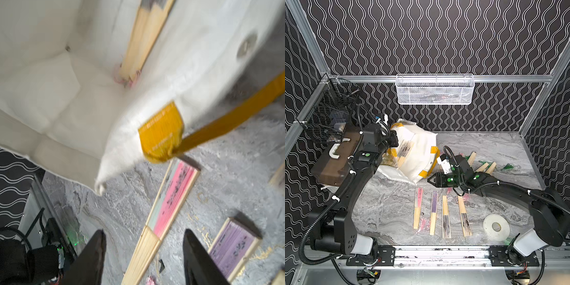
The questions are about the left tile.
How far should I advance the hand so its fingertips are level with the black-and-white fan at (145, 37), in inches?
7.7 inches
